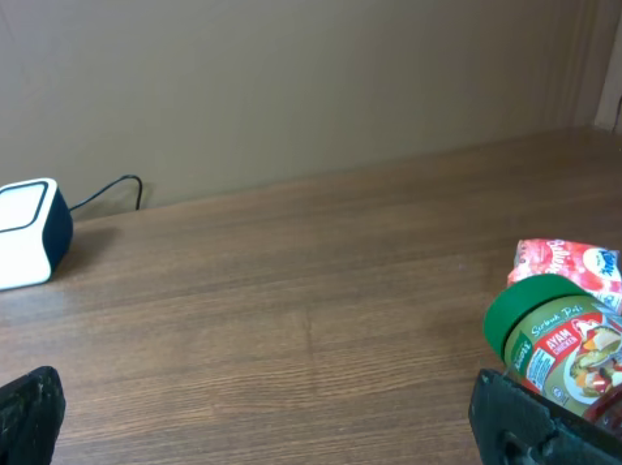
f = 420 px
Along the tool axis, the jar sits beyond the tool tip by 0.10 metres.
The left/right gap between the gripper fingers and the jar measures 0.16 metres right.
